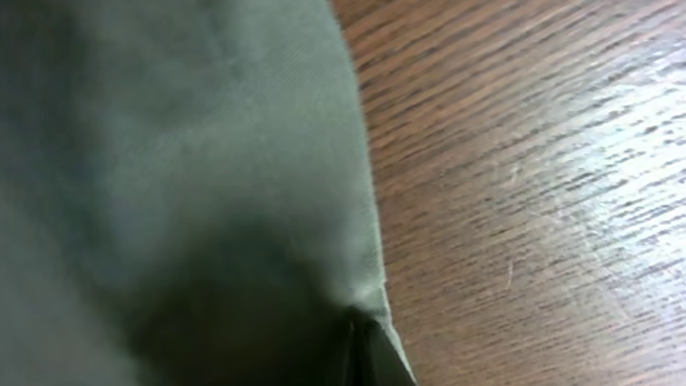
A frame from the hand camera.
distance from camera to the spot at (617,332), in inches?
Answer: Roughly 3.6 in.
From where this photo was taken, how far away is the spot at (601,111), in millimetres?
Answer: It's 72 mm away.
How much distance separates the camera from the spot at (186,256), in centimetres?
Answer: Close to 8.9 cm.
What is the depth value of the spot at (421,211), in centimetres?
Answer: I'd estimate 8.2 cm.
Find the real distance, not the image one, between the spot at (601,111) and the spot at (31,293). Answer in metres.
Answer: I'd say 0.124 m.
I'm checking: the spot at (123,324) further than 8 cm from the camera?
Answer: yes
